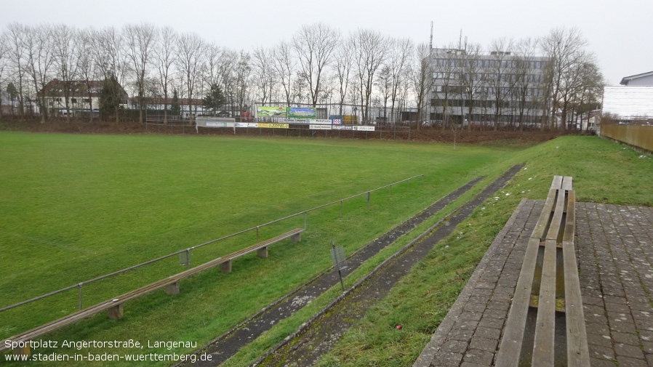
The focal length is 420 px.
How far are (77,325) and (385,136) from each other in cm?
5484

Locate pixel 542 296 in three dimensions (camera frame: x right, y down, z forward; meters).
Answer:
(2.21, 1.16, 4.31)

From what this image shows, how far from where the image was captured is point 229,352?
6.88 metres

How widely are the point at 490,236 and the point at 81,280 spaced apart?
9500 millimetres

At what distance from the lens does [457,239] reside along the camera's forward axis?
29.9 feet

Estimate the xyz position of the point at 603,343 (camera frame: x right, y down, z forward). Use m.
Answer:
(2.87, 1.66, 4.35)

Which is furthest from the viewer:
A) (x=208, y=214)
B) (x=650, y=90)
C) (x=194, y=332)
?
(x=650, y=90)

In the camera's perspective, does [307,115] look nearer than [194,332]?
No

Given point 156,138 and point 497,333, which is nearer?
point 497,333

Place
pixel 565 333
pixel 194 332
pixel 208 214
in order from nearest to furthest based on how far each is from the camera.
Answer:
pixel 565 333 < pixel 194 332 < pixel 208 214

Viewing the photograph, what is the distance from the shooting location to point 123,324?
324 inches

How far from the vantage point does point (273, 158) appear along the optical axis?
1342 inches

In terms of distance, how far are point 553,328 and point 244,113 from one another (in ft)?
228

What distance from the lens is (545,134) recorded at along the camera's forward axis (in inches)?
2167

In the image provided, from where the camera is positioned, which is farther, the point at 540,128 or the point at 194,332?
the point at 540,128

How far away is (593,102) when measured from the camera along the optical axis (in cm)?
6069

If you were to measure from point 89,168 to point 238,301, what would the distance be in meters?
21.5

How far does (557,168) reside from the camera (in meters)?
16.4

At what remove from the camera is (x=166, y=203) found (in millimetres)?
17672

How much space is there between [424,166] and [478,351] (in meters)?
28.7

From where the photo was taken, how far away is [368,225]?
50.8 feet

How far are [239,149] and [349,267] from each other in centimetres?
3185

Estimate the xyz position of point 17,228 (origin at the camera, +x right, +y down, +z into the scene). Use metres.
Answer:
(-10.17, 1.48, 13.82)
